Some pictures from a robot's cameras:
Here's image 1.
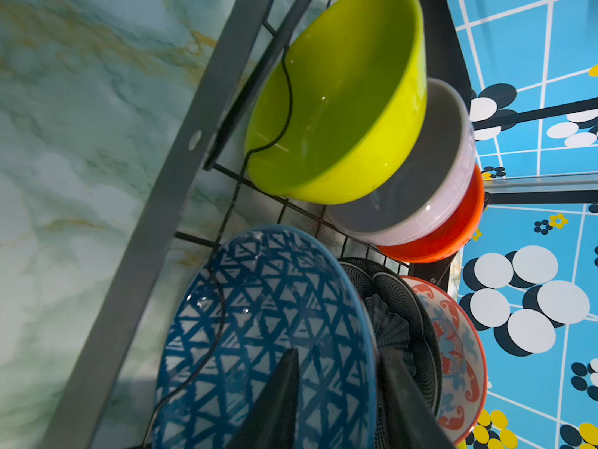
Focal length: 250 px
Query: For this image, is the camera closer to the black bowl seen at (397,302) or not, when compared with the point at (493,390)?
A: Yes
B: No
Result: A: Yes
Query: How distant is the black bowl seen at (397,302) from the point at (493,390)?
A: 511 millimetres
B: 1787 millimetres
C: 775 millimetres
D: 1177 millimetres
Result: A: 511 millimetres
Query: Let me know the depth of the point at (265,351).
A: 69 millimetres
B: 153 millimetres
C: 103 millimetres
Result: B: 153 millimetres
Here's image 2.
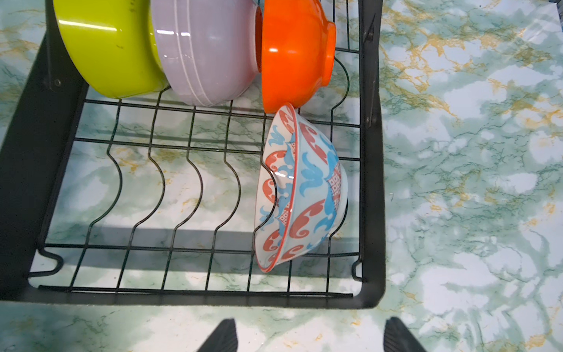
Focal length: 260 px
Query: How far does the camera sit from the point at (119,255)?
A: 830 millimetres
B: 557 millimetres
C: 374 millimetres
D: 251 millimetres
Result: D: 251 millimetres
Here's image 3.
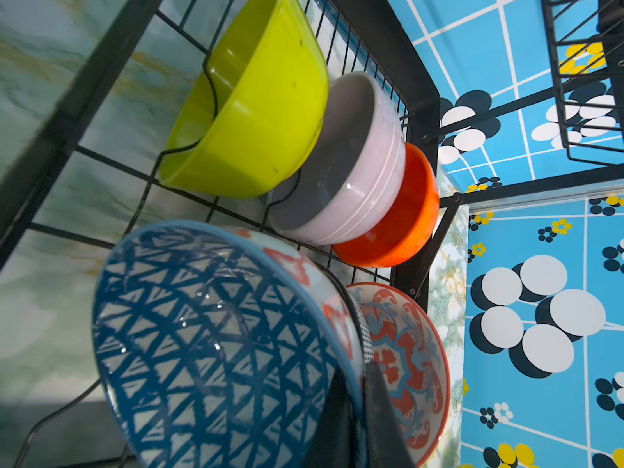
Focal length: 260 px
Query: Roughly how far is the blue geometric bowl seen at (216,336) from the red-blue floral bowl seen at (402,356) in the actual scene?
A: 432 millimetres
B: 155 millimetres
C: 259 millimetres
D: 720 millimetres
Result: B: 155 millimetres
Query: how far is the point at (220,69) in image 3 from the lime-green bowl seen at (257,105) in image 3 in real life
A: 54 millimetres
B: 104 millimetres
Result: B: 104 millimetres
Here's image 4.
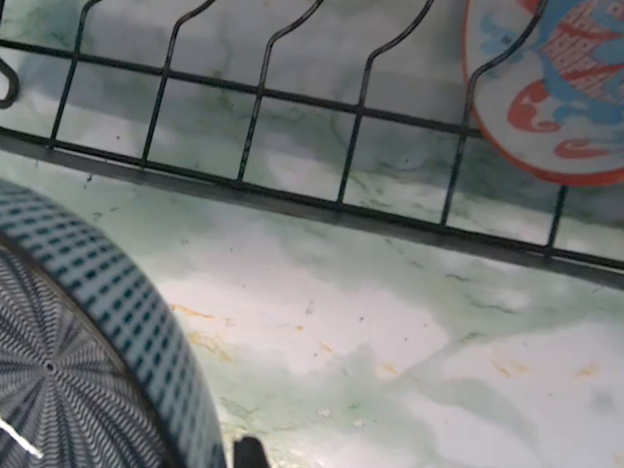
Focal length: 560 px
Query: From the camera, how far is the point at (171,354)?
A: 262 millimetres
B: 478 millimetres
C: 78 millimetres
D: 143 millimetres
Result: C: 78 millimetres
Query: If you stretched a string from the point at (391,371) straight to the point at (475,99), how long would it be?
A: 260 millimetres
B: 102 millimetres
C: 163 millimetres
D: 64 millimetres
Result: B: 102 millimetres
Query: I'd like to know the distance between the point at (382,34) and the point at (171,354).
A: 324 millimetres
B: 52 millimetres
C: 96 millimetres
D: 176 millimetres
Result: D: 176 millimetres
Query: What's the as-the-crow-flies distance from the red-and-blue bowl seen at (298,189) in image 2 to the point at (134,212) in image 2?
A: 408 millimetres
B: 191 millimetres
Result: B: 191 millimetres
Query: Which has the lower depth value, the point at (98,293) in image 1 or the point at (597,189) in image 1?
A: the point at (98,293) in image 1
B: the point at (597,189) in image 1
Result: A: the point at (98,293) in image 1
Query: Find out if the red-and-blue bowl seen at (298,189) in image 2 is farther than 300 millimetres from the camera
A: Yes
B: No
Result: B: No
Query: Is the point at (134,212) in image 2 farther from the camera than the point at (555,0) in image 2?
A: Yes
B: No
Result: B: No
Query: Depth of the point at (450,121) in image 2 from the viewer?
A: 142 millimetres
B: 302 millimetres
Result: B: 302 millimetres
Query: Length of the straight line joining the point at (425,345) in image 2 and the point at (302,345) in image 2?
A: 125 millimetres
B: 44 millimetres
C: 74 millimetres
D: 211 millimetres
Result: A: 125 millimetres
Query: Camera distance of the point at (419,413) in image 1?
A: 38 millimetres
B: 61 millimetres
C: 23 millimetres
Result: B: 61 millimetres
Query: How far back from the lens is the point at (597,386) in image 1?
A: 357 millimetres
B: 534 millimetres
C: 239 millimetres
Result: A: 357 millimetres
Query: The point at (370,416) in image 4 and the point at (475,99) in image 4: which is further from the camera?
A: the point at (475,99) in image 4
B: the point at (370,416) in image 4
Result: B: the point at (370,416) in image 4
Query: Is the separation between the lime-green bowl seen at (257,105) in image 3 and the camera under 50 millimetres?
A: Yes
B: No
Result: B: No
